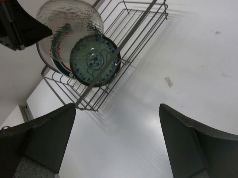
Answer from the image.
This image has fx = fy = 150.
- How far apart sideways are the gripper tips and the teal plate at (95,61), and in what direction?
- Compared with the fingertips, the teal plate at (95,61) sits off to the side by 74 mm to the left.
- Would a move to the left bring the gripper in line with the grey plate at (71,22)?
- Yes
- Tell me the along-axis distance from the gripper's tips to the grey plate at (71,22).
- The forward distance from the fingertips along the tool axis to the grey plate at (71,22) is 249 mm.
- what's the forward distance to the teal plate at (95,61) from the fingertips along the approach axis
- The axial distance from the jaws to the teal plate at (95,61) is 248 mm.
